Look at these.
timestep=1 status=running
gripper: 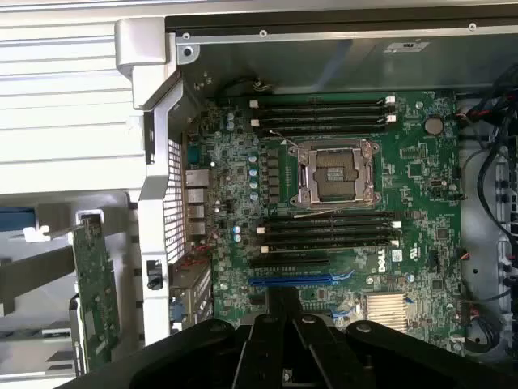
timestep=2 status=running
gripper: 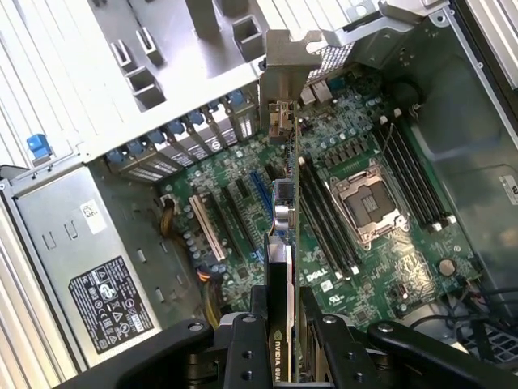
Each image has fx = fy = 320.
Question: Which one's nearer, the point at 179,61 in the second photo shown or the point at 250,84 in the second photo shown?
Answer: point at 250,84 in the second photo shown

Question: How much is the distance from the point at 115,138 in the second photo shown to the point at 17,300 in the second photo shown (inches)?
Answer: 12.4

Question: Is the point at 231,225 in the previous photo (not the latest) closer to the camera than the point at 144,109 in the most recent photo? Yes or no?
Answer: yes

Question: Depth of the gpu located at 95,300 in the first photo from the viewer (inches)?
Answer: 12.5

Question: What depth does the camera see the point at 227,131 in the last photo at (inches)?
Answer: 13.4

